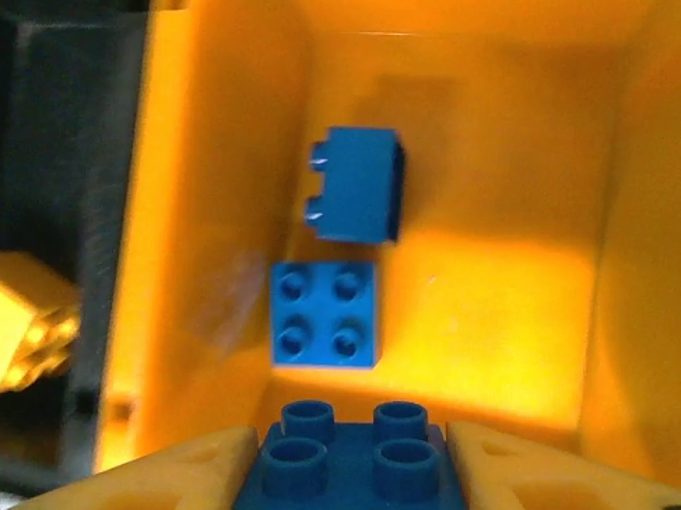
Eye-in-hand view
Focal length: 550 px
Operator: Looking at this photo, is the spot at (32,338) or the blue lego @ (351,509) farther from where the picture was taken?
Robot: the spot at (32,338)
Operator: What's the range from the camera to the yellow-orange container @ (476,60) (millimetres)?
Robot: 172mm
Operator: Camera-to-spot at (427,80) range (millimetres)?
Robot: 176mm
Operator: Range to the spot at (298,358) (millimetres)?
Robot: 160mm
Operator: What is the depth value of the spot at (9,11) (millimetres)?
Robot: 199mm
